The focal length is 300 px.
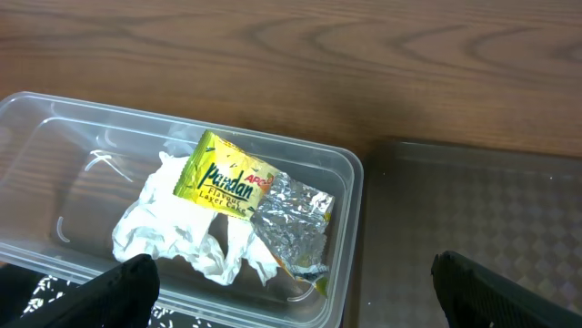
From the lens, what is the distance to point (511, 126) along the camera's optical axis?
327 mm

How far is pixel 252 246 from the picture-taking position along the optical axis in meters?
0.269

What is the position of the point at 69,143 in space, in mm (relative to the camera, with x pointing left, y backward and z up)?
(259, -339, 24)

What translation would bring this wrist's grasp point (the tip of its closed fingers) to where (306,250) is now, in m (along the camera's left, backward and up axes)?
(-0.011, -0.131, -0.032)

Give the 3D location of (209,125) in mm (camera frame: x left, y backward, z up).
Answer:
(68, -239, 32)

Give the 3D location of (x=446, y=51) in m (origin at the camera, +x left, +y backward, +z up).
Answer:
(-0.195, -0.374, 0.144)

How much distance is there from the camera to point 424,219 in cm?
29.2

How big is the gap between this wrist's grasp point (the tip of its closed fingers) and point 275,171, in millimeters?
150

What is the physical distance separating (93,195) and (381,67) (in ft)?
1.219

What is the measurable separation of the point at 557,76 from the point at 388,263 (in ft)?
1.017

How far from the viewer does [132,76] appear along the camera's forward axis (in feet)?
1.277

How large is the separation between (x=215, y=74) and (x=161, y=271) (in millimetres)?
243

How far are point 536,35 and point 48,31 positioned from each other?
67.9 cm

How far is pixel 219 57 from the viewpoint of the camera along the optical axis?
393 millimetres

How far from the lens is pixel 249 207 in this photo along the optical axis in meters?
0.243

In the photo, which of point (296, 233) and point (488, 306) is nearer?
point (488, 306)

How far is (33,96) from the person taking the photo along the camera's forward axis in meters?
0.260

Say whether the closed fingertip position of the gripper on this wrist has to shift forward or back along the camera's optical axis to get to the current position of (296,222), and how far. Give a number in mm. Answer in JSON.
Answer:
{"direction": "forward", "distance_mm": 142}

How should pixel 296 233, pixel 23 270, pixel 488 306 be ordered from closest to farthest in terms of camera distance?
pixel 488 306
pixel 296 233
pixel 23 270

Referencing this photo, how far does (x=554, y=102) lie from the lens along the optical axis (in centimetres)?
33.6

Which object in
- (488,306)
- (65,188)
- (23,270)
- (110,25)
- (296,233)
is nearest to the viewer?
(488,306)

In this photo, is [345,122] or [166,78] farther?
[166,78]

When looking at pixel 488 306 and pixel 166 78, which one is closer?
pixel 488 306

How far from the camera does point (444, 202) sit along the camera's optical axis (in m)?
0.297

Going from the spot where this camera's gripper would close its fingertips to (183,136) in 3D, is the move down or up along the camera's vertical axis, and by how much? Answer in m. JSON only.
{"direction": "up", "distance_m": 0.059}

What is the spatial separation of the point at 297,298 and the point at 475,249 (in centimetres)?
17.4

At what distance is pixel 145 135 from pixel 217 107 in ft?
0.326
